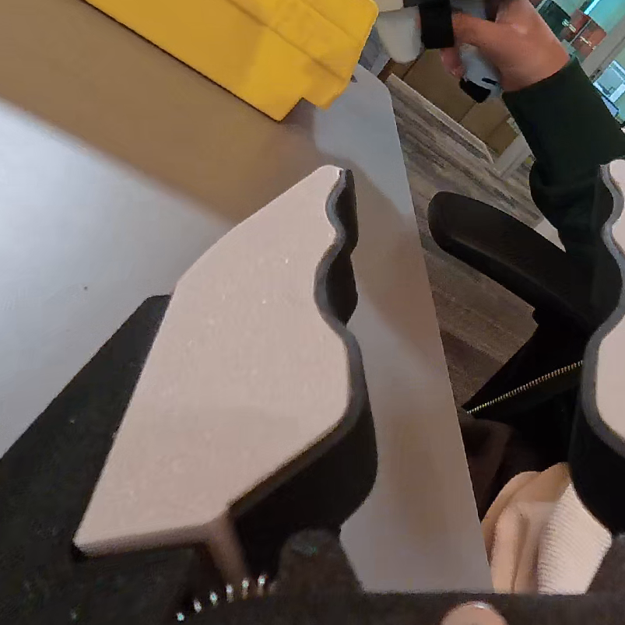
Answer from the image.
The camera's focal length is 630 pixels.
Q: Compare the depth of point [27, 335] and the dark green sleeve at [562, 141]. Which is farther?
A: dark green sleeve at [562, 141]
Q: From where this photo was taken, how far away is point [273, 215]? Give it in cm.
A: 11.3
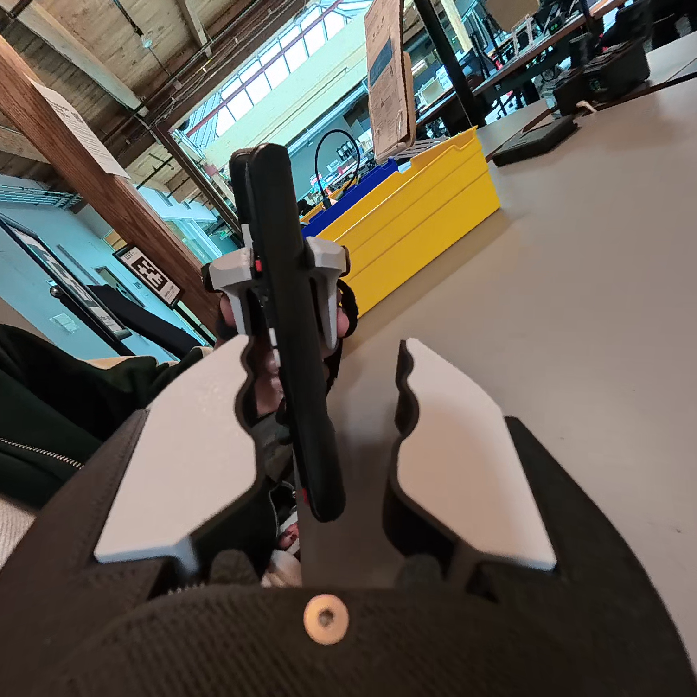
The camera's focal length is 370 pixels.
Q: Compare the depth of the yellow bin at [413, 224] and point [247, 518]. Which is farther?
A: yellow bin at [413, 224]
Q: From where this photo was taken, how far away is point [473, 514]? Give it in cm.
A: 7.0
